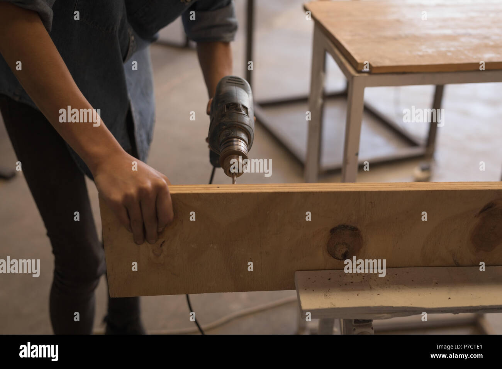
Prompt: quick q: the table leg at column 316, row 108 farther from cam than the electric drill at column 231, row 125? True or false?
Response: True

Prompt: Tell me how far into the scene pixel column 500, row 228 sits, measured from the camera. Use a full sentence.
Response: From the viewpoint of this photo, pixel column 500, row 228 is 125.1 cm away.

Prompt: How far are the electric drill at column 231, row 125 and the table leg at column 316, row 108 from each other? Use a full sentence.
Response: The distance from the electric drill at column 231, row 125 to the table leg at column 316, row 108 is 69.6 cm.

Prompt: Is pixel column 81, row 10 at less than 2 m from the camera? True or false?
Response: True

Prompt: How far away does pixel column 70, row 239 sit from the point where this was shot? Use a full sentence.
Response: Pixel column 70, row 239 lies at roughly 157.6 cm from the camera.

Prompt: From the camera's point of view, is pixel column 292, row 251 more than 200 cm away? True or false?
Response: False

